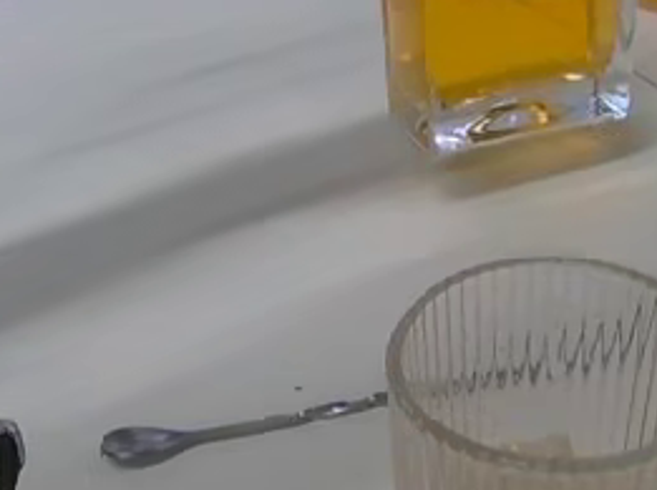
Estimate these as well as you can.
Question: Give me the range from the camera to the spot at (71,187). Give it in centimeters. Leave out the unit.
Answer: 46.9

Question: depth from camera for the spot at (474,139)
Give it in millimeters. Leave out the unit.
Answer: 428

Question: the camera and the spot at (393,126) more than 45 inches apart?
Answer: no

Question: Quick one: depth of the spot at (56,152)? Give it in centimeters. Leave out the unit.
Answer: 50.0

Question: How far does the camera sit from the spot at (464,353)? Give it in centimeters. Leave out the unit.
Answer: 23.5

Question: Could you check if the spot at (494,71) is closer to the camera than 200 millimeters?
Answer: no

